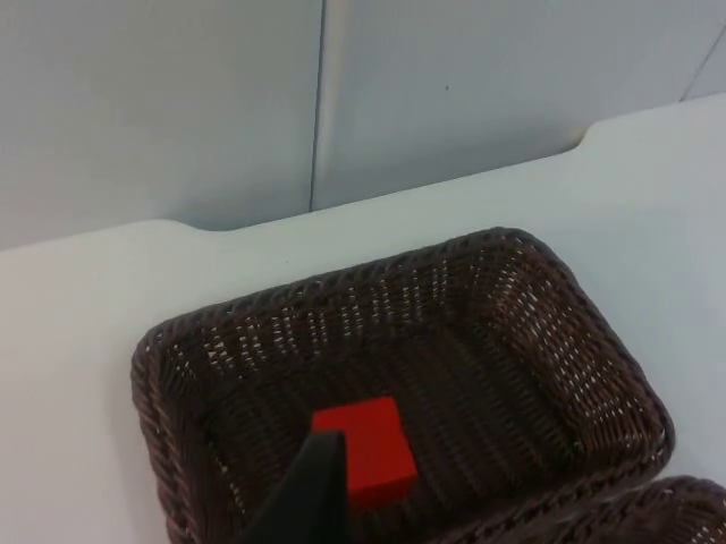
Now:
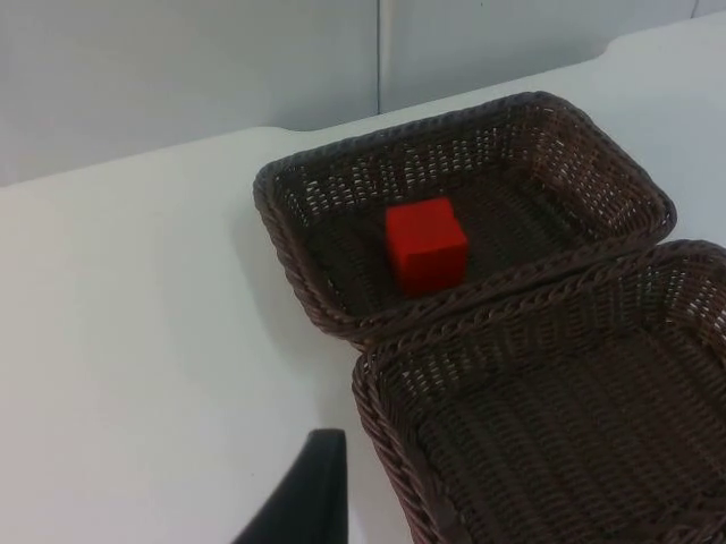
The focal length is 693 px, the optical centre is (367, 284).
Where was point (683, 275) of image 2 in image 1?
[678, 520]
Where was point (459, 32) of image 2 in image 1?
[417, 117]
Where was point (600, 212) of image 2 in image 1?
[577, 398]
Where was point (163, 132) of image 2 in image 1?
[26, 230]
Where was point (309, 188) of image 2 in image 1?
[212, 352]
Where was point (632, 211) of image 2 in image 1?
[618, 411]
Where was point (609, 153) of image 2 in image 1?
[595, 331]
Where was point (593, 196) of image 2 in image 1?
[570, 375]
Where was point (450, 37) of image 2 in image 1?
[406, 123]
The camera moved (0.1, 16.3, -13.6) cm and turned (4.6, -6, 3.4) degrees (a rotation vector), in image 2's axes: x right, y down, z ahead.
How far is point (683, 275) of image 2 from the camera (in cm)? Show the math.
Match in image 1: (678, 520)
Lens distortion: small
Corrected for the turn = (678, 520) rotated by (-4.6, 6, -3.4) degrees = (798, 577)
Parallax in y = 577 − 275 = 302 px
Pixels from centre = 577 − 284 = 293 px
Depth = (focal length × move down − pixels from centre × move ahead) ÷ parallax = (693 × 16.3 − 293 × (-13.6)) ÷ 302 = (11295.9 − (-3984.8)) ÷ 302 = 15280.7 ÷ 302 = 50.6 cm
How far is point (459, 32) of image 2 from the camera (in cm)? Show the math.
Match in image 1: (417, 117)
Lens distortion: small
Corrected for the turn = (417, 117) rotated by (-4.6, 6, -3.4) degrees = (481, 168)
Parallax in y = 168 − 32 = 136 px
Pixels from centre = 168 − 284 = -116 px
Depth = (focal length × move down − pixels from centre × move ahead) ÷ parallax = (693 × 16.3 − (-116) × (-13.6)) ÷ 136 = (11295.9 − 1577.6) ÷ 136 = 9718.3 ÷ 136 = 71.5 cm
